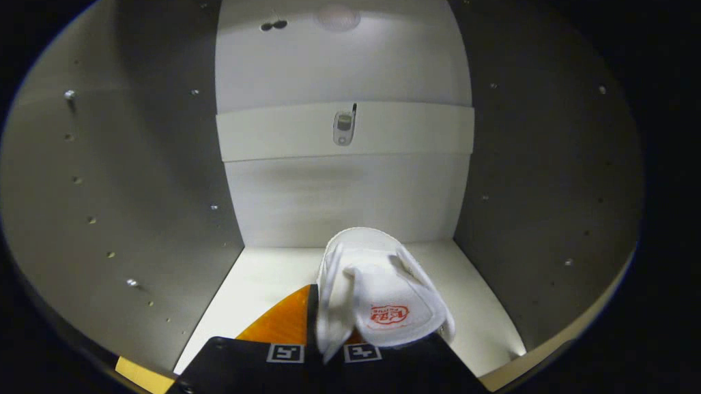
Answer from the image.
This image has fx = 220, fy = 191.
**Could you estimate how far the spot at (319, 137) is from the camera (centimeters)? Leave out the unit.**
25.0

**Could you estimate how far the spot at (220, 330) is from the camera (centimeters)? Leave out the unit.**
16.5

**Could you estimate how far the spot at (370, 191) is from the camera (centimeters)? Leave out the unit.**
28.7

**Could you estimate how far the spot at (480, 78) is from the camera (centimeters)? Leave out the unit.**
20.5

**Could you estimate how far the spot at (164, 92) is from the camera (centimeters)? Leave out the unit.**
12.8

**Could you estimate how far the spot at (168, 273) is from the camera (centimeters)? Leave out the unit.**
14.1

